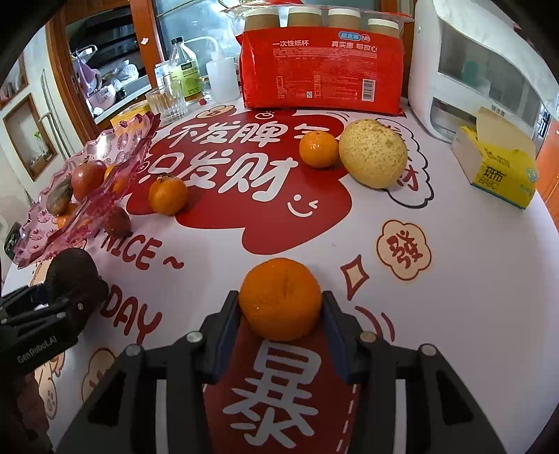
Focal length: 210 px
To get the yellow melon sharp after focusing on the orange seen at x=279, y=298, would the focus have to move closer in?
no
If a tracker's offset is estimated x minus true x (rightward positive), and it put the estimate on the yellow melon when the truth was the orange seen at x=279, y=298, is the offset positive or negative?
positive
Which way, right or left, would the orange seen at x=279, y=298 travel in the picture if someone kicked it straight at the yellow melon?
right
